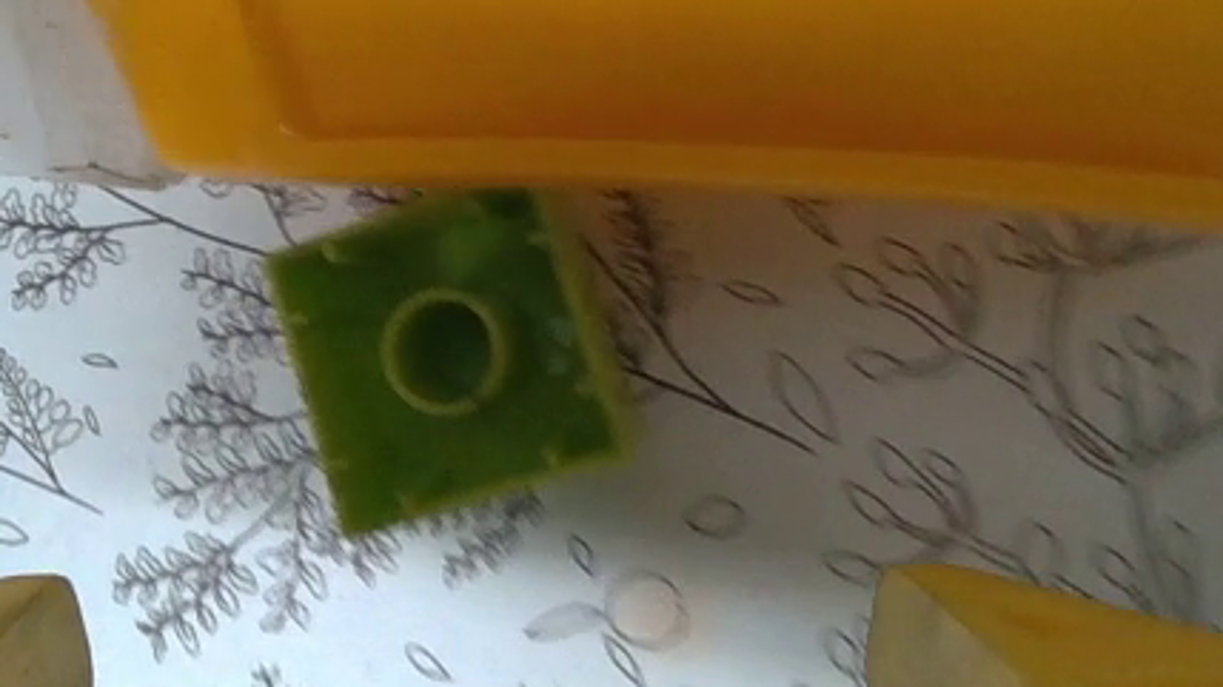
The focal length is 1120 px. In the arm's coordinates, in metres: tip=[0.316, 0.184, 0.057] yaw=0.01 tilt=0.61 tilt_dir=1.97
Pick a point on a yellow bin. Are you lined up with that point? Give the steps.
Yellow bin: pixel (1098, 69)
Spot straight below the gripper: (564, 534)
Gap right in the picture ≈ 0.051 m
Gap up in the picture ≈ 0.043 m
Picture right, in the arm's axes = (cos(yaw), sin(yaw)) = (cos(0.01), sin(0.01)) = (1.000, 0.010)
Picture up, in the arm's axes = (-sin(yaw), cos(yaw)) = (-0.010, 1.000)
Move = gap right × picture right + gap up × picture up = 0.051 × (1.000, 0.010) + 0.043 × (-0.010, 1.000) = (0.051, 0.044) m
Target = tip + move = (0.316, 0.184) + (0.051, 0.044) = (0.367, 0.228) m
Length of the move = √(0.051² + 0.044²) = 0.067 m
Lined up (within 0.02 m)? 0.067 ≥ 0.02, so no
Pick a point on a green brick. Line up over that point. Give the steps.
Green brick: pixel (451, 354)
Spot straight below the gripper: (564, 534)
Gap right in the picture ≈ -0.009 m
Gap up in the picture ≈ 0.021 m
Picture right, in the arm's axes = (cos(yaw), sin(yaw)) = (cos(0.01), sin(0.01)) = (1.000, 0.010)
Picture up, in the arm's axes = (-sin(yaw), cos(yaw)) = (-0.010, 1.000)
Move = gap right × picture right + gap up × picture up = -0.009 × (1.000, 0.010) + 0.021 × (-0.010, 1.000) = (-0.009, 0.021) m
Target = tip + move = (0.316, 0.184) + (-0.009, 0.021) = (0.307, 0.205) m
Length of the move = √((-0.009)² + 0.021²) = 0.023 m
Lined up before the move (within 0.02 m)? 0.023 ≥ 0.02, so no
